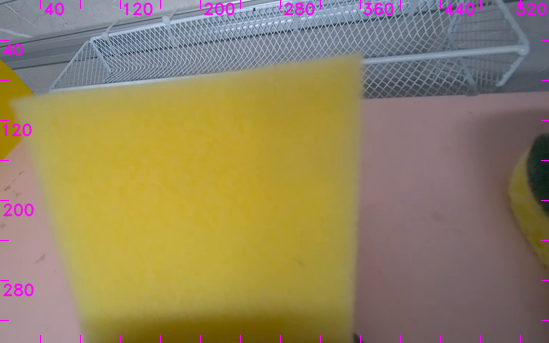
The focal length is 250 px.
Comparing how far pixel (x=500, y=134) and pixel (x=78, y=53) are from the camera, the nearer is pixel (x=500, y=134).
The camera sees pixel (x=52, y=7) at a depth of 29 cm.
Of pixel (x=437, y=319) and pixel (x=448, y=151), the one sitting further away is pixel (x=448, y=151).
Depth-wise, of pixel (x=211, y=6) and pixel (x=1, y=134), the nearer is pixel (x=1, y=134).
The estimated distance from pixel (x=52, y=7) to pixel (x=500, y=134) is 47 cm.
